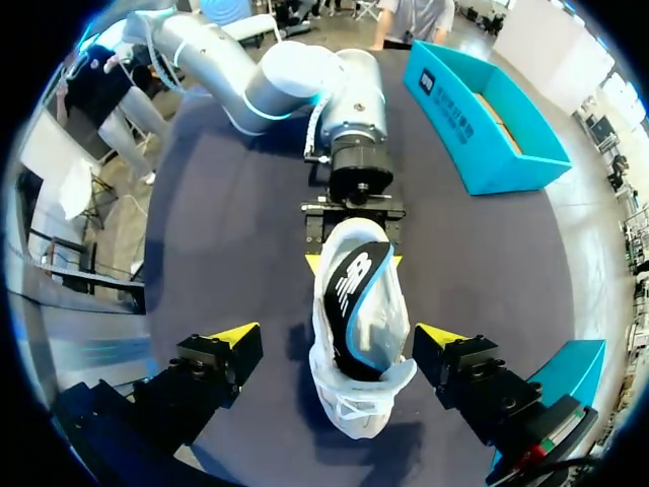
**Question:** I'm checking: the point at (499, 295) further than 20 inches from the camera?
**Answer:** no

**Question:** I'm checking: the point at (218, 218) further than 5.4 inches from the camera?
**Answer:** yes

**Question:** I'm checking: the point at (412, 315) further than 17 inches from the camera?
**Answer:** no

**Question:** I'm checking: the point at (401, 116) further than 33 inches from the camera?
**Answer:** no

**Question:** I'm checking: the point at (333, 168) further than 20 inches from the camera?
**Answer:** no

**Question:** I'm checking: the point at (177, 317) further than 8 inches from the camera?
**Answer:** yes

**Question:** Calculate the distance from the point at (333, 168) to the point at (398, 416).
**Answer:** Just about 14.1 inches.

